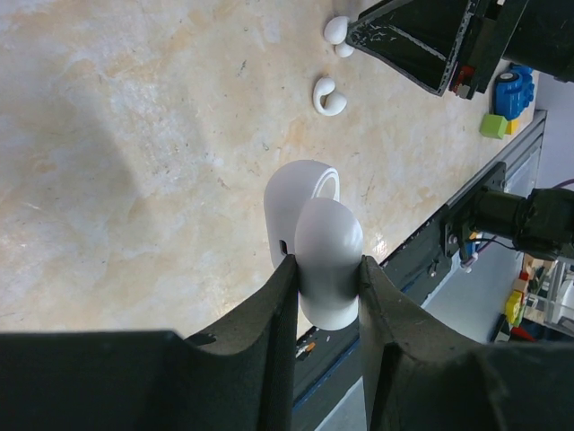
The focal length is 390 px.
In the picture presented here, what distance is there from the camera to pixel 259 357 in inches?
2.44

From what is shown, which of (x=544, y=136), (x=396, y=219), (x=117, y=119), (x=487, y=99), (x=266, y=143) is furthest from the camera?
(x=544, y=136)

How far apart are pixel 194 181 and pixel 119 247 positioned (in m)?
0.05

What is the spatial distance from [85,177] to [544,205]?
487 millimetres

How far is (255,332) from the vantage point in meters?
0.08

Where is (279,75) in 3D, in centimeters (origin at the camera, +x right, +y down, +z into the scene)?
(-0.5, -9.0, 25.3)

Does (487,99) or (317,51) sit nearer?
(317,51)

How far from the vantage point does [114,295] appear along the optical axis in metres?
0.22

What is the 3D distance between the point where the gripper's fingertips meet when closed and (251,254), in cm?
13.8

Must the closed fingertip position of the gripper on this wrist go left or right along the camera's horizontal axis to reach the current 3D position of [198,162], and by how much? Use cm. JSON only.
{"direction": "left", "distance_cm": 6.7}

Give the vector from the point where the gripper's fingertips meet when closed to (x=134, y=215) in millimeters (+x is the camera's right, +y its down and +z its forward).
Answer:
(-97, -19, 68)

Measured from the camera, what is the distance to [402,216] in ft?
1.36

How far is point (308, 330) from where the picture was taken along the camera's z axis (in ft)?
1.16

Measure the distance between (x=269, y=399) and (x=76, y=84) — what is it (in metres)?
0.17

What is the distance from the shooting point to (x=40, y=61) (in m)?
0.17

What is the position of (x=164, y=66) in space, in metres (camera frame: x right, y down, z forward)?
(-0.062, -0.075, 0.204)

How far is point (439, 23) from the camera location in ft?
0.71

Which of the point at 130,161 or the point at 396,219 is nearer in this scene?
the point at 130,161

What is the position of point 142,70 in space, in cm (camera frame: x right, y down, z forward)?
(-7.0, -7.1, 19.8)

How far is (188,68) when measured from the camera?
0.21 meters

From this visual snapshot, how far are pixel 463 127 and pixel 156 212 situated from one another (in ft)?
1.28

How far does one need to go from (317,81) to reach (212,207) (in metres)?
0.12

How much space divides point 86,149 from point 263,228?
125 mm

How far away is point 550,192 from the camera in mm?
449

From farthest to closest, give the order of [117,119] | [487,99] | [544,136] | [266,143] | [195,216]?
[544,136] > [487,99] > [266,143] > [195,216] > [117,119]

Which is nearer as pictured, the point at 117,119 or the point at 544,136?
the point at 117,119

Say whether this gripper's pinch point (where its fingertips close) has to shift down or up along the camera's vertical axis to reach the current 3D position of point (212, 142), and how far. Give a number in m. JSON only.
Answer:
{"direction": "up", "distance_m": 0.062}
